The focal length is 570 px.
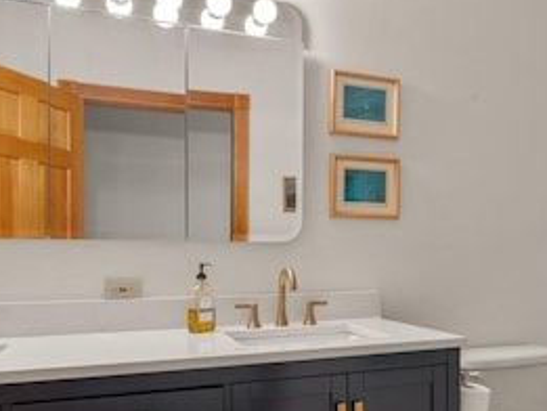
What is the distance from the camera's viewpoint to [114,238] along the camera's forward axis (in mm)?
1881

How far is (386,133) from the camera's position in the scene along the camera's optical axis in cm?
219

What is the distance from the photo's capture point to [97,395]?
1.32 m

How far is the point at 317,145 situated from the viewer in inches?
83.4

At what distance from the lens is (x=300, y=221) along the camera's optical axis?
6.74 ft

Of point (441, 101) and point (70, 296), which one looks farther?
point (441, 101)

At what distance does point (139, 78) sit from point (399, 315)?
126cm

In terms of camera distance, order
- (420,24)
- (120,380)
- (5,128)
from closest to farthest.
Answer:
(120,380), (5,128), (420,24)

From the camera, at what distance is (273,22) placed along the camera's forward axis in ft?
6.87

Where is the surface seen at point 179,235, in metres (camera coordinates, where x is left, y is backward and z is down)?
(0.30, -1.92, 0.11)

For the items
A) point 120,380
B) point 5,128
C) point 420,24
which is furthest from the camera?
point 420,24

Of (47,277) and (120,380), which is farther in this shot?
(47,277)

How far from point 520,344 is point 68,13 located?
2.08m

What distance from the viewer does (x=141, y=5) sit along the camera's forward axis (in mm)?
1971

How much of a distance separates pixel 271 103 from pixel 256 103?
52 mm

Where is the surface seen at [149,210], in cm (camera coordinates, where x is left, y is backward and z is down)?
(39, -191, 3)

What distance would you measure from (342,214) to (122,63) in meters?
0.89

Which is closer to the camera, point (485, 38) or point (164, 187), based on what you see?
point (164, 187)

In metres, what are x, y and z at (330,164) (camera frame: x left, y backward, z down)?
(-0.22, -2.12, -0.14)

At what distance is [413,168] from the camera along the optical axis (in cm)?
223

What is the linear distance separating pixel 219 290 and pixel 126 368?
0.66 m

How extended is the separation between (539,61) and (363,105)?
919mm

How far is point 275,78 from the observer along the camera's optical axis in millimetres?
2076
